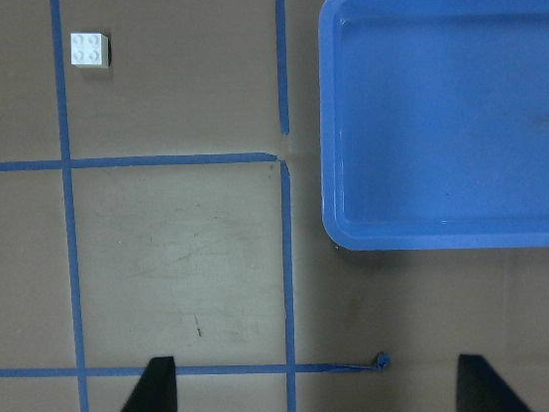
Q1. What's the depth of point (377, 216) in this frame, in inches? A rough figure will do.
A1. 20 inches

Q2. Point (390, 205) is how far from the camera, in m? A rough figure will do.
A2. 0.50 meters

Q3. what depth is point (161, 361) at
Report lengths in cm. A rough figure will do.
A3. 14 centimeters

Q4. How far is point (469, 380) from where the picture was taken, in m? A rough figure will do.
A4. 0.14 meters

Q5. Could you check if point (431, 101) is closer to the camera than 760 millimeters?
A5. Yes

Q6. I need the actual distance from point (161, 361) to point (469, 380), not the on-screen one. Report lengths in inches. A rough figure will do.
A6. 4 inches

